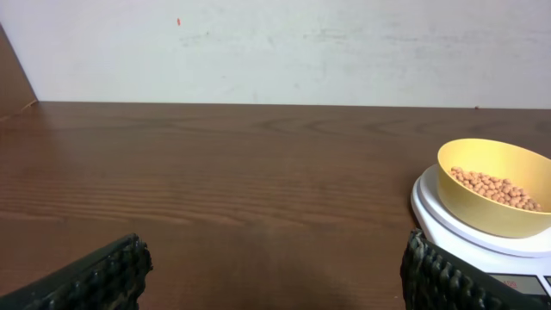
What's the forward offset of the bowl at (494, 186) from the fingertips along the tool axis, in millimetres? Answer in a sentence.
The along-axis distance from the fingertips to the bowl at (494, 186) works out to 189 mm.
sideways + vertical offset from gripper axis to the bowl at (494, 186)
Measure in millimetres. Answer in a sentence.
Move the gripper 239 mm to the right and 93 mm down.
